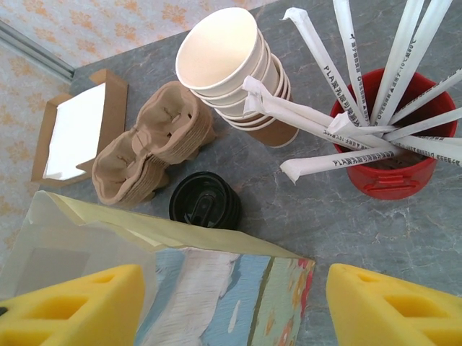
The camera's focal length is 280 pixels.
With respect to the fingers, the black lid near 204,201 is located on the left.
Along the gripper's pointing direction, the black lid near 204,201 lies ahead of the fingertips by 25.9 centimetres.
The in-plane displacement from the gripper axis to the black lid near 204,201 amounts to 4.0 centimetres left and 13.4 centimetres down.
